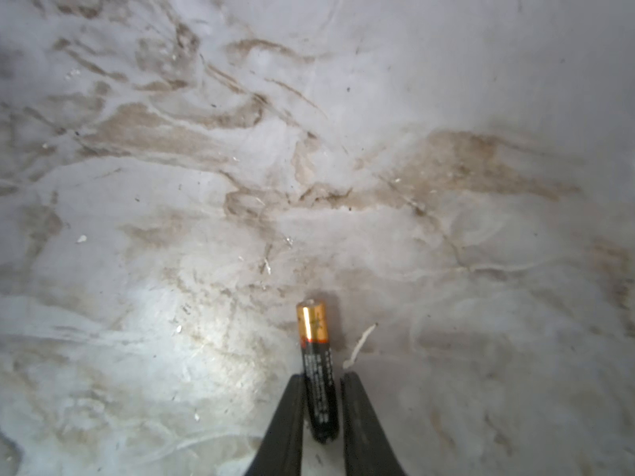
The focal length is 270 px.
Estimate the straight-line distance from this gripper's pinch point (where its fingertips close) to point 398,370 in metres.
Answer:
0.029

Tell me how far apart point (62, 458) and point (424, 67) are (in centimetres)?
19.3

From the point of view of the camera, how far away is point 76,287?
104 mm

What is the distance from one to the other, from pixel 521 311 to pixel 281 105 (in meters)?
0.111

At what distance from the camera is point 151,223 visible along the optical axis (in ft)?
0.336

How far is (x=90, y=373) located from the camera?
104 millimetres

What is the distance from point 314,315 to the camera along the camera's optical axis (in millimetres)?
92

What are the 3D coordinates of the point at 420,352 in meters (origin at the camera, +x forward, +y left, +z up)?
(0.096, -0.037, -0.039)

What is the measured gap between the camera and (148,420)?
0.102 metres

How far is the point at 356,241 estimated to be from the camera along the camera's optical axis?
0.098 meters

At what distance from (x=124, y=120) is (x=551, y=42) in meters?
0.159

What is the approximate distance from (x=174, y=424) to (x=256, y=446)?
0.105ft

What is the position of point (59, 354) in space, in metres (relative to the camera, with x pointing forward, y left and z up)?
(0.105, 0.098, -0.041)

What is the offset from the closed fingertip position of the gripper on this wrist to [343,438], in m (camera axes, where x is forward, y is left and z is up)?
(0.003, -0.008, -0.019)

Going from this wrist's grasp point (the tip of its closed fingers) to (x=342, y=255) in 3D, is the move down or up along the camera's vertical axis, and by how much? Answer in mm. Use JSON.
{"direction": "up", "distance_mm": 44}

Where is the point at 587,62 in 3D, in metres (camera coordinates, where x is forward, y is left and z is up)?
(0.093, -0.097, 0.059)

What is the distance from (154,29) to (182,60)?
0.016 meters

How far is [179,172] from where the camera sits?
102 millimetres

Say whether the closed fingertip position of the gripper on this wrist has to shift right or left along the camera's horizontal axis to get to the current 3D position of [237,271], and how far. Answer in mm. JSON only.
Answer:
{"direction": "left", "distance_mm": 31}

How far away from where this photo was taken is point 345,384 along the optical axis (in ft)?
0.285

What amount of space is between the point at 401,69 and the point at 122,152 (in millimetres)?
108

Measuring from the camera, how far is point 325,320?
0.310 feet
